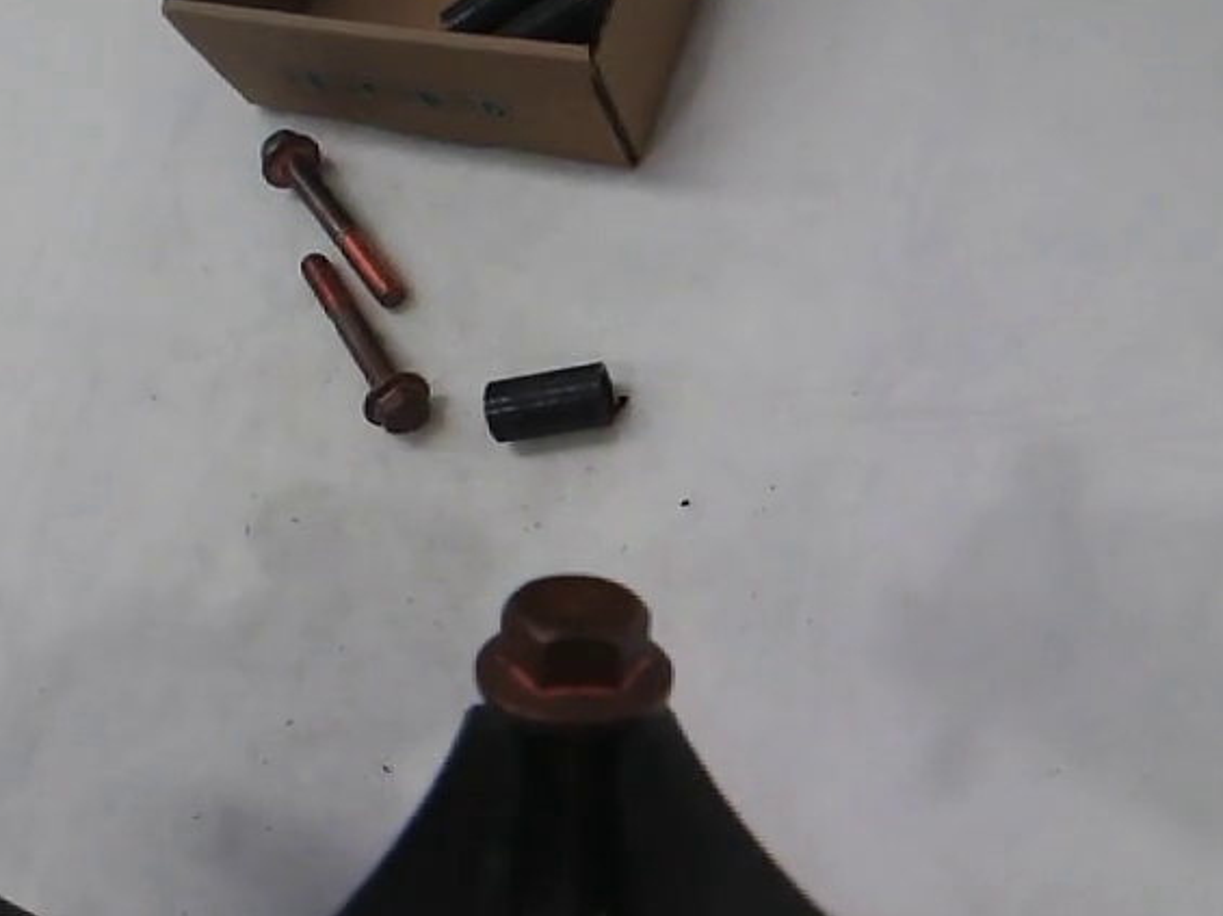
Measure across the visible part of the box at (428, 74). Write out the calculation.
Physical span: about 15.0 cm
Edge pixels: (221, 74), (672, 74)
Span in the image = 672 - 221 = 451 px
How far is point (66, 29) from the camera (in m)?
0.420
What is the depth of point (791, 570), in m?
0.276
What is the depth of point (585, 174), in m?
0.329
